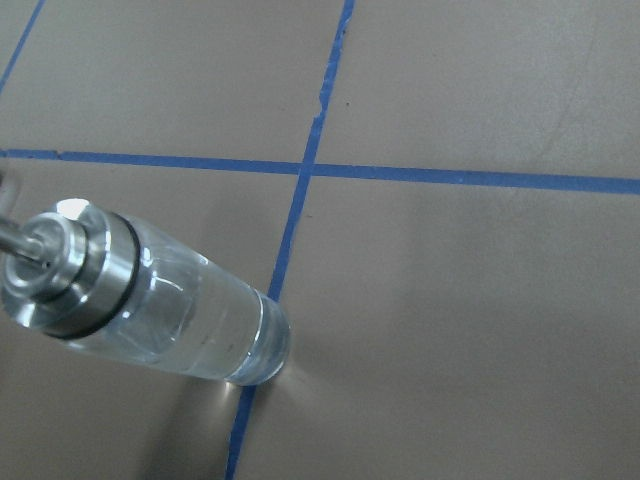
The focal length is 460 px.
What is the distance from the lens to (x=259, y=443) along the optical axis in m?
0.291

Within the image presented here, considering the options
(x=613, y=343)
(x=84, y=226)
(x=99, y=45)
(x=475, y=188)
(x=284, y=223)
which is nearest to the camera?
(x=84, y=226)

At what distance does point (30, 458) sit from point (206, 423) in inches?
5.76

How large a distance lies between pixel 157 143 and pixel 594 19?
0.355 meters

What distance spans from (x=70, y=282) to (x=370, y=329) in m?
0.184

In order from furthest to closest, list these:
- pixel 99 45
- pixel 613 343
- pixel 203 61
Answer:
1. pixel 99 45
2. pixel 203 61
3. pixel 613 343

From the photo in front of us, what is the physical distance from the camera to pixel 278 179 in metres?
0.357

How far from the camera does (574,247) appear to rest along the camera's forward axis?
27.5 centimetres

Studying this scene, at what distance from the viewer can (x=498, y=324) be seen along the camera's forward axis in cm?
27.3

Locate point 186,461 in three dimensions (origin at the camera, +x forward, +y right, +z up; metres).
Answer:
(0.301, -0.088, -0.145)

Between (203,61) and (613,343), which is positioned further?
(203,61)

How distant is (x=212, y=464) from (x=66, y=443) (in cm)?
12.0

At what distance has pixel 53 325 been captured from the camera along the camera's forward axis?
165mm

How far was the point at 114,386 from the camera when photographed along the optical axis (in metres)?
0.337

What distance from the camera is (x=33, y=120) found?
476mm

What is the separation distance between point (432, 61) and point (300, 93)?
107mm

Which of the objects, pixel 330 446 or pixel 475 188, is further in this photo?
pixel 475 188

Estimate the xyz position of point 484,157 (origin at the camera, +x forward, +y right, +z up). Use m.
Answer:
(0.312, 0.110, 0.055)

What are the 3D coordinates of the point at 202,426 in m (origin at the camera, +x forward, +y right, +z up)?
(0.306, -0.079, -0.125)

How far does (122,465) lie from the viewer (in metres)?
0.313

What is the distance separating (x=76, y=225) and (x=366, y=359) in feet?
0.613

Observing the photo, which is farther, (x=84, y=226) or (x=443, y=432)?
(x=443, y=432)

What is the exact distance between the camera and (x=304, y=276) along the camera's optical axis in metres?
0.322
